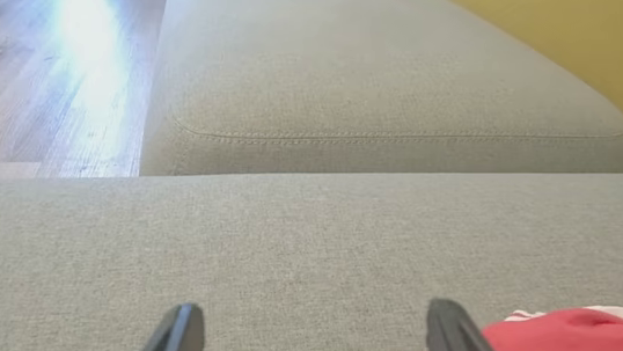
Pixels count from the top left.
Query: quick check: pixel <93, 167> or pixel <457, 218> closer to cam?
Result: pixel <457, 218>
Query: Work out which of pixel <363, 263> and pixel <523, 316> is closer to the camera.
Result: pixel <523, 316>
Query: Depth of pixel <225, 182> minus depth of pixel <328, 248>, in millimeters?
Result: 91
Query: Distance between pixel <93, 167> and pixel <363, 263> please
Measure in millimeters.
Result: 1032
Query: Judge whether pixel <30, 24> lies more than 1000 millimetres away from the camera. Yes or no?
Result: yes
Query: What is the true 3D distance from pixel <457, 218> to pixel <328, 248>, in millimeters?
Result: 92
Query: Report the point-to-point distance between pixel <225, 182> and pixel <523, 316>. Measure in millimeters.
Result: 225
